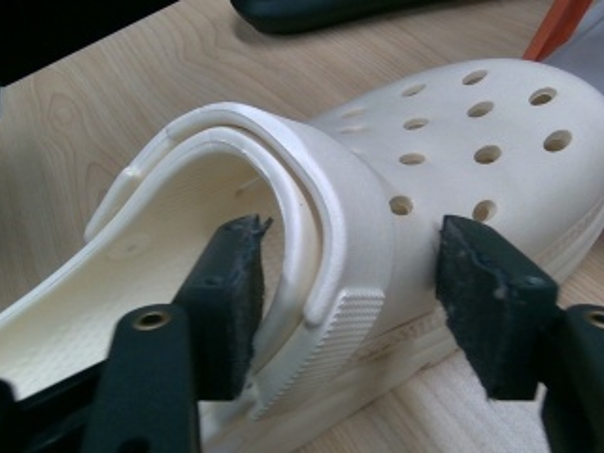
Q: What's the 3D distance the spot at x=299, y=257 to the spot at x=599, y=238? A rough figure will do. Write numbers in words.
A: fifteen centimetres
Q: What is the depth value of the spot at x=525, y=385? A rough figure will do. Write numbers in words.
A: seven centimetres
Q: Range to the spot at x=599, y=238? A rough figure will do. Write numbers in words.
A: seventeen centimetres
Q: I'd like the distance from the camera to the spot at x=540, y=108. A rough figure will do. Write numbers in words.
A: thirteen centimetres
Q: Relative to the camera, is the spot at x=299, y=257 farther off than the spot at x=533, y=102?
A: no
